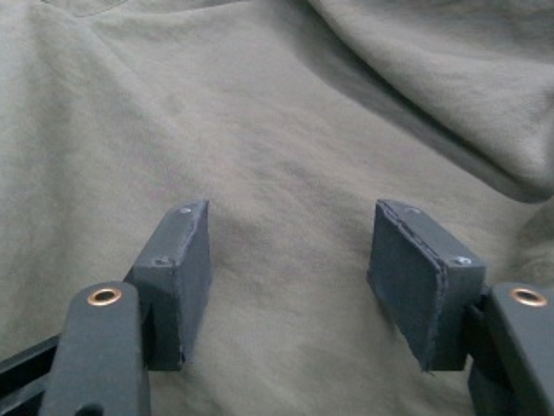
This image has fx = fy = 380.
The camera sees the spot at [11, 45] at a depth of 15.9 cm.
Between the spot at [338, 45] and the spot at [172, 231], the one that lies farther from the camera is the spot at [338, 45].
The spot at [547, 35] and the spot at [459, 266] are 17.6 cm apart.
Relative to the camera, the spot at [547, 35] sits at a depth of 18.4 cm.
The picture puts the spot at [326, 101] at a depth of 17.5 cm.
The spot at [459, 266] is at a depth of 6.9 cm.
